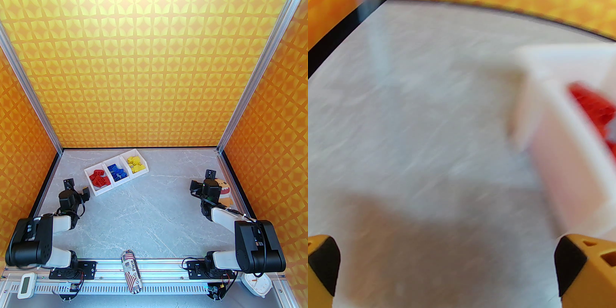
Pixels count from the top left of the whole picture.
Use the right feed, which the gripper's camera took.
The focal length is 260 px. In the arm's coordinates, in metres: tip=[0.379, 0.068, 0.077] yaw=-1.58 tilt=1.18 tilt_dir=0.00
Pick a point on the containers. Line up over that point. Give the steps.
Containers: pixel (563, 156)
Where the gripper would land: (431, 265)
Gap right in the image: about 0.084 m
Gap up in the image: about 0.052 m
Image right, in the arm's axes = (cos(yaw), sin(yaw)) = (cos(-1.58), sin(-1.58)) = (-0.009, -1.000)
Image up, in the arm's axes = (-sin(yaw), cos(yaw)) = (1.000, -0.009)
Move = gap right * image right + gap up * image up = 0.084 * (-0.009, -1.000) + 0.052 * (1.000, -0.009) = (0.051, -0.084) m
Target = tip + move = (0.379, 0.068) + (0.051, -0.084) = (0.430, -0.016) m
Distance to move = sqrt(0.051^2 + (-0.084)^2) = 0.098 m
Lined up before moving (within 0.02 m)? 0.098 >= 0.02, so no
